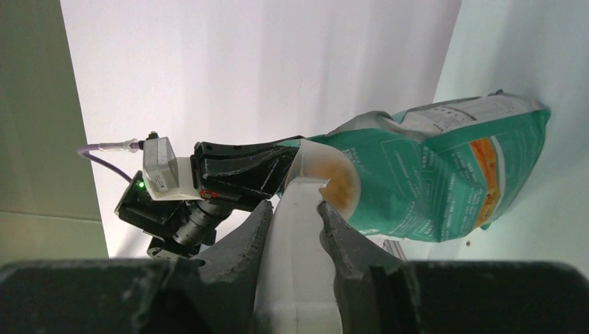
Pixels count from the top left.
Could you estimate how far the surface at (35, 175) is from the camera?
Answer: Approx. 108.7cm
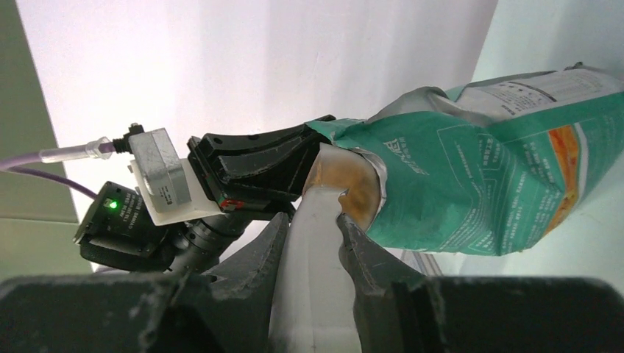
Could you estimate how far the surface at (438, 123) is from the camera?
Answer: Approx. 22.4cm
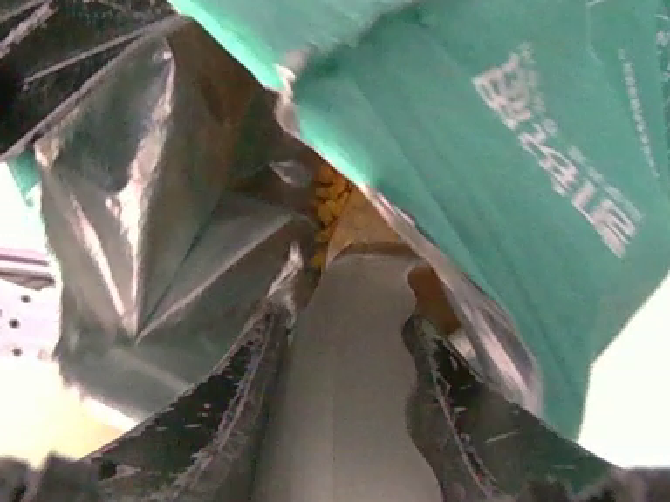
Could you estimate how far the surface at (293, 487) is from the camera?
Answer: Approx. 9.9cm
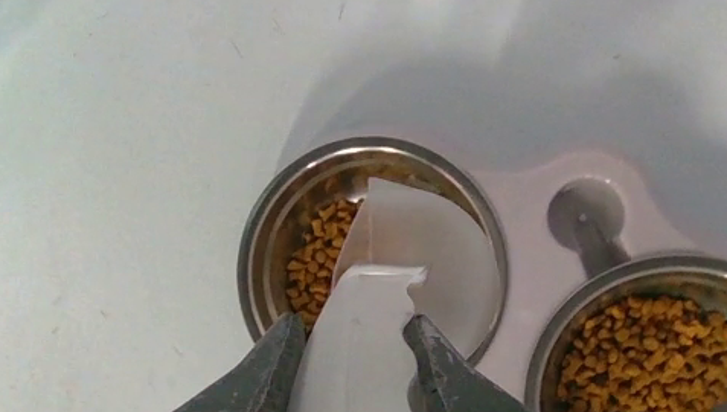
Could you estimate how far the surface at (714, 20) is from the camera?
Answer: Approx. 33.7cm
